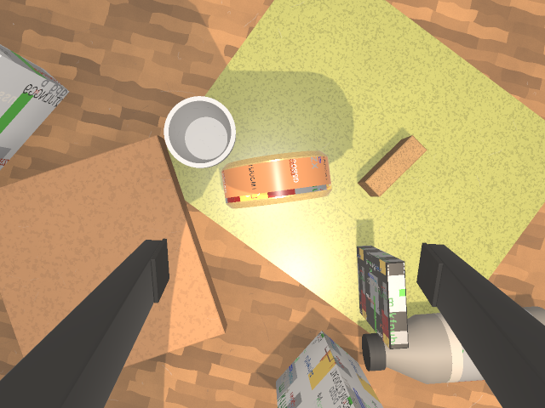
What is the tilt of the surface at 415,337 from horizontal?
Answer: 50 degrees
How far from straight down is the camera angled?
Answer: 2 degrees
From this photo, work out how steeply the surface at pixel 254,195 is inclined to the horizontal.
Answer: 27 degrees
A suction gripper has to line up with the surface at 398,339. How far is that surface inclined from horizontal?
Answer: 0 degrees
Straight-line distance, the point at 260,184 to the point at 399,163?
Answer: 128mm
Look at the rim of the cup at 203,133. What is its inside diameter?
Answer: 50mm
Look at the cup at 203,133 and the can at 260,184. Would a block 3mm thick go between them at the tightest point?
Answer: Yep
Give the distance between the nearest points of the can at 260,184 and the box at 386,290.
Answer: 57mm
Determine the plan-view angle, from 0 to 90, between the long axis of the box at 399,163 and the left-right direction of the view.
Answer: 45 degrees
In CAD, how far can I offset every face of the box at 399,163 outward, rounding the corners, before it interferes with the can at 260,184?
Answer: 32mm
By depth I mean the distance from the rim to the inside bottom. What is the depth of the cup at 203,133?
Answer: 38mm
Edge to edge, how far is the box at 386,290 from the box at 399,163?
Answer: 44mm
